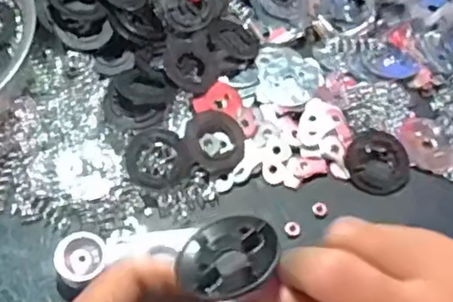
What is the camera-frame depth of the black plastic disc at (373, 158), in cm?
46.2
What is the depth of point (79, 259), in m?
0.41
